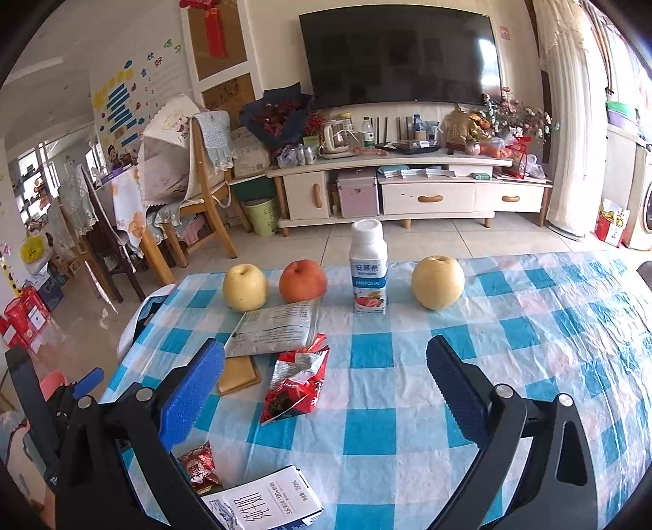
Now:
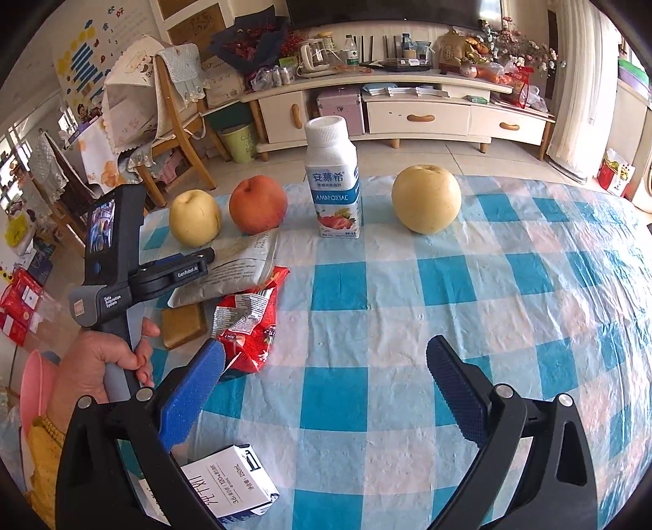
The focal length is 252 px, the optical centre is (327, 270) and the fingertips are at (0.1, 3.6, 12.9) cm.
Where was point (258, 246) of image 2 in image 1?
[302, 315]
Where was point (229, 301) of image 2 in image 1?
[286, 357]
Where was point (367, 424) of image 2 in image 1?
[396, 449]
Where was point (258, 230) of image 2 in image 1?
[301, 302]
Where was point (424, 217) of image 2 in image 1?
[436, 297]
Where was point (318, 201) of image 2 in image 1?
[357, 285]
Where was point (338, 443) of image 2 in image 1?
[374, 464]
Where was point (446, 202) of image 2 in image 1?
[453, 285]
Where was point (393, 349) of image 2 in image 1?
[414, 394]
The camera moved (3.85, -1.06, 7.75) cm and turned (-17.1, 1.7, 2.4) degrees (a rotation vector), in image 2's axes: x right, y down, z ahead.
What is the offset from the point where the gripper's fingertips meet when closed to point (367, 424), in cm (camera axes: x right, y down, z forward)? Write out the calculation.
In image 1: (396, 449)
Lens distortion: too large to triangulate
Depth by eye ≈ 17.2 cm
Right of the camera ≈ 3.2 cm
Down from the camera ≈ 12.3 cm
From the fingertips = (right, down, depth) − fingertips = (3.2, 12.3, 17.2) − (0.1, 3.6, 12.9) = (3.1, 8.7, 4.3) cm
Would the fingertips close on that exact spot? no
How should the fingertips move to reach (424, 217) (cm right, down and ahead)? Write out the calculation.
In image 1: (436, 297)
Lens distortion: small
With the camera's turn undone = (436, 297) rotated by (17.1, -1.7, -2.4) degrees = (428, 217)
Disparity in x = 428 − 424 = 4 px, too small to triangulate
Depth by eye ≈ 24.4 cm
Right of the camera ≈ 10.1 cm
Down from the camera ≈ -5.5 cm
From the fingertips = (right, down, depth) − fingertips = (10.1, -5.5, 24.4) − (0.1, 3.6, 12.9) = (10.0, -9.1, 11.5) cm
Would the fingertips close on that exact spot? no
